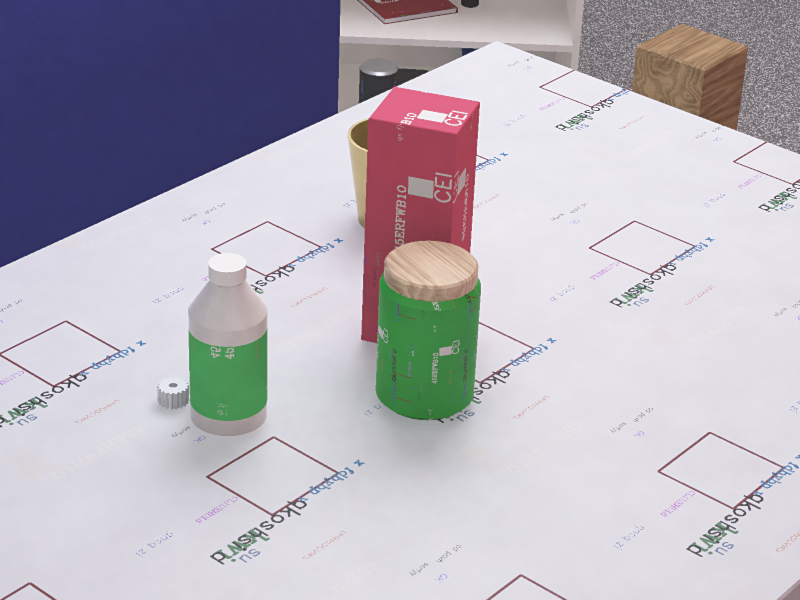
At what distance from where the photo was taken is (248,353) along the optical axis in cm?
156.4

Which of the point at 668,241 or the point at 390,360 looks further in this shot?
the point at 668,241

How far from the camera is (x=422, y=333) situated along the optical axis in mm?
1578

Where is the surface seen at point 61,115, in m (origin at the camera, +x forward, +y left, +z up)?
(2.162, 0.372, 0.203)

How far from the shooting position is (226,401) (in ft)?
5.187

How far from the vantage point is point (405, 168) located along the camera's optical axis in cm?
163.0

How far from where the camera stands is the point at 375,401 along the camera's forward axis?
165.0cm

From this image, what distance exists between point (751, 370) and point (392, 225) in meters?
0.340

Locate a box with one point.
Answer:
[416,181]

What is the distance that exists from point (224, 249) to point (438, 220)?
0.956 feet

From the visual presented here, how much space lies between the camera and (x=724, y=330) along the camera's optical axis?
1.767 metres

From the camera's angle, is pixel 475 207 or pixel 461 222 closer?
pixel 461 222

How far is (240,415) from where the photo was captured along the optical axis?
1591mm

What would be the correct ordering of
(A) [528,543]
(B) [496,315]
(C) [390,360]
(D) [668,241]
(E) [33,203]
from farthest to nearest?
1. (E) [33,203]
2. (D) [668,241]
3. (B) [496,315]
4. (C) [390,360]
5. (A) [528,543]

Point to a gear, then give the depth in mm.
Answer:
(173,393), 1622 mm

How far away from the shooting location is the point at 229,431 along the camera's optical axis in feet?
5.238

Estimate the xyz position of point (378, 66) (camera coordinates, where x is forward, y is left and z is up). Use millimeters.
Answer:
(3360, 37, 398)

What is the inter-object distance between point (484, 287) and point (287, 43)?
27.66 inches

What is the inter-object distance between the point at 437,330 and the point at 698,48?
5.590 ft
